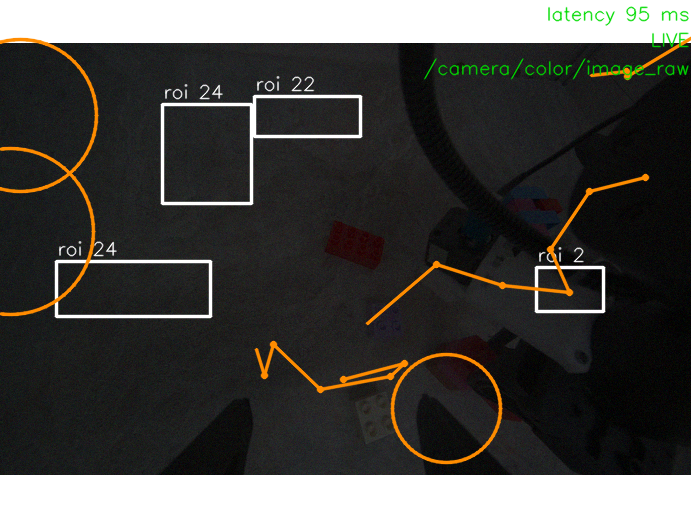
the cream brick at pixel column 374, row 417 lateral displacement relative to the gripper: 0.033 metres right
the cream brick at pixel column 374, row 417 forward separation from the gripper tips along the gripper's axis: 0.069 metres
